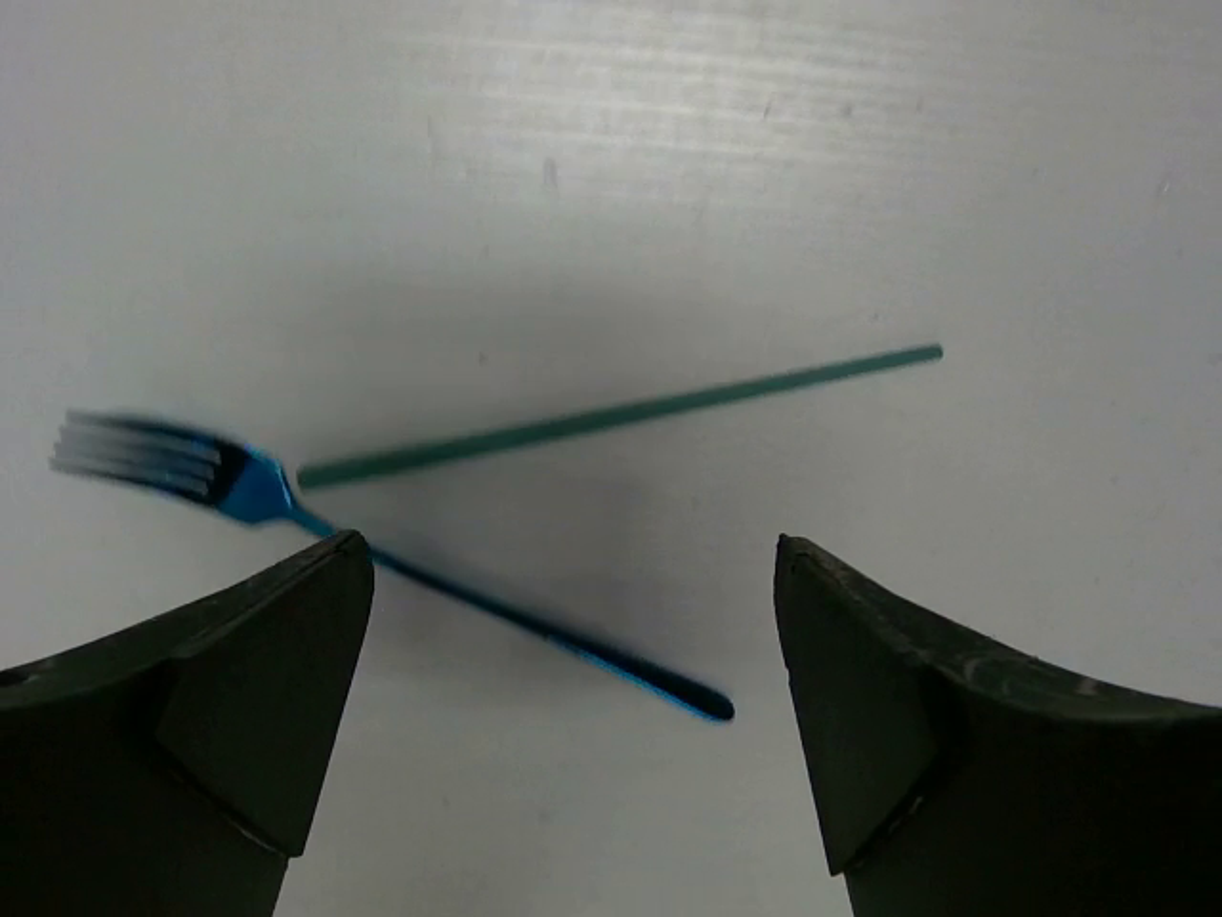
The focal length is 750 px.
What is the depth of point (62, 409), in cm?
21.2
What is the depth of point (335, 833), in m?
0.263
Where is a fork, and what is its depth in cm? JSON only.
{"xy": [188, 463], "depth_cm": 21.7}
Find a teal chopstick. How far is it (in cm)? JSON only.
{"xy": [430, 453], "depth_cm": 21.9}
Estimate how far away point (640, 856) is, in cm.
27.0
